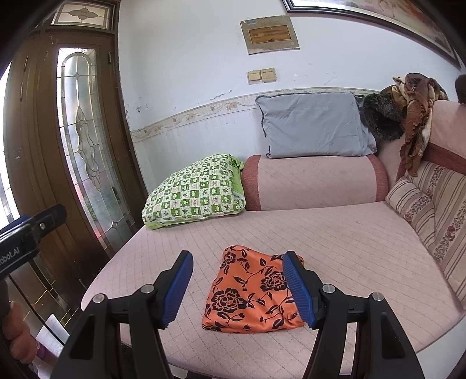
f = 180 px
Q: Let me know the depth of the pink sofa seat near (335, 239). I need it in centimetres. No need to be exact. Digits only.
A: 57
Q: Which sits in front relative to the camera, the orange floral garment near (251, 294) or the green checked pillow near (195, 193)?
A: orange floral garment
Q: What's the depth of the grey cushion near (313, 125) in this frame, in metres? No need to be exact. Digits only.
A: 0.83
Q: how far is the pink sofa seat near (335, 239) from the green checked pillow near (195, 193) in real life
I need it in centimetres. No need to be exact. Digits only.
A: 63
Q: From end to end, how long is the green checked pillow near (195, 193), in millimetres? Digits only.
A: 514
